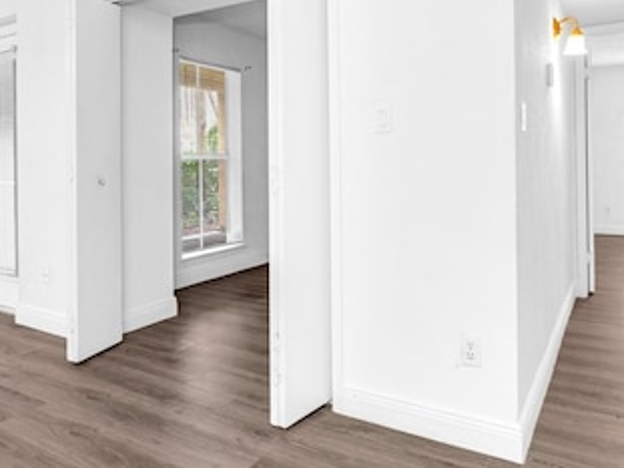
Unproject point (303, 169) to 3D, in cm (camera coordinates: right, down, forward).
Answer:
(-4, -30, 248)

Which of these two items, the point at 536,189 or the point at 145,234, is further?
the point at 145,234

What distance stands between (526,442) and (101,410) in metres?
1.85

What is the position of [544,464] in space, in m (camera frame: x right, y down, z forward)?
(0.86, 0.84, 2.29)

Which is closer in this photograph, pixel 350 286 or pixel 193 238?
pixel 350 286

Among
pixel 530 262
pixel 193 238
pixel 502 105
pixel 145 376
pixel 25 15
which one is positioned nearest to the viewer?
pixel 502 105

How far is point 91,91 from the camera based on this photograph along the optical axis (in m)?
3.18

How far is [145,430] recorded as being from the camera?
97.8 inches

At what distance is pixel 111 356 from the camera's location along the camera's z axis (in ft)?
11.1

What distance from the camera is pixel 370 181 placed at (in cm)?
247

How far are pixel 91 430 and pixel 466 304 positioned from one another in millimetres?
1683

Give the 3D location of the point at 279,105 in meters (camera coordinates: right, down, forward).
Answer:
(-0.14, -0.56, 2.32)

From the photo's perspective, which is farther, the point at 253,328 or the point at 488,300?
the point at 253,328

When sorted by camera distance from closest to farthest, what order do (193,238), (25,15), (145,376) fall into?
(145,376)
(25,15)
(193,238)

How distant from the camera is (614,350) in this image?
3.59m

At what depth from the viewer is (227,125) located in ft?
18.4

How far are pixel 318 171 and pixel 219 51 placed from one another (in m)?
3.30

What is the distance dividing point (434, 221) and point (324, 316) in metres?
0.71

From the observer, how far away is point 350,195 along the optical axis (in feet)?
8.30

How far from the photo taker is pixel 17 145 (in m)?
4.07

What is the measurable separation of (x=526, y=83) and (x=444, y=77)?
0.44 meters

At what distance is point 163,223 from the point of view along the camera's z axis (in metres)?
4.12

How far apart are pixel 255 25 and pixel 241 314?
2876mm
